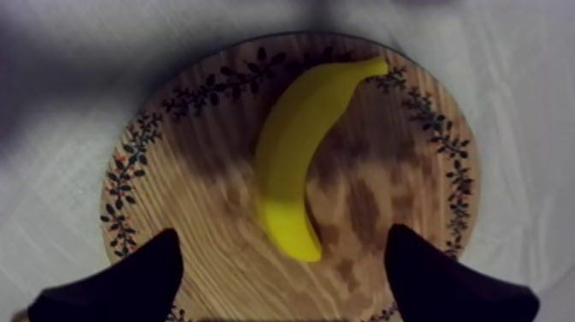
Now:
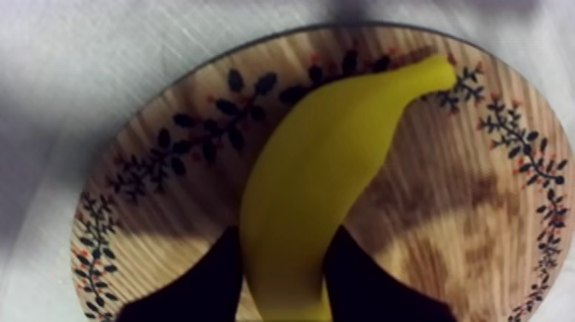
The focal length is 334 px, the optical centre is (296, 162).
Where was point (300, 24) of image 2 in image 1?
[302, 29]
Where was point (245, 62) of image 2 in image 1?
[269, 44]
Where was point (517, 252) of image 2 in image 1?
[432, 207]
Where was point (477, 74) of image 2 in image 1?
[402, 72]
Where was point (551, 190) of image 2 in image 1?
[457, 161]
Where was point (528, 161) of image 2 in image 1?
[437, 135]
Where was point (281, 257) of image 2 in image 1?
[275, 155]
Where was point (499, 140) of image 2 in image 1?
[415, 116]
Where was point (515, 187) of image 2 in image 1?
[428, 152]
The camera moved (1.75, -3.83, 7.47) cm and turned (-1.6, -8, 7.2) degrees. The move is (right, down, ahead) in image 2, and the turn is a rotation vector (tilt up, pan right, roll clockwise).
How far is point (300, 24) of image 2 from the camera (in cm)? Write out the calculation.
Same point in image 1: (302, 29)
Lens distortion: too large to triangulate
Estimated depth ~ 10.5 cm
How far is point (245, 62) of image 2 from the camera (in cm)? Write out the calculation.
Same point in image 1: (269, 44)
Lens distortion: small
Corrected for the turn = (269, 44) rotated by (1.6, 8, -7.2) degrees = (300, 35)
Parallax in x = 300 - 245 = 55 px
Pixels from centre = 300 - 296 = 4 px
Depth = (focal length * move right - pixels from centre * move ahead) / parallax = (334 * 1.75 - 4 * 7.47) / 55 = (584.5 - 29.88) / 55 = 554.62 / 55 = 10.1 cm
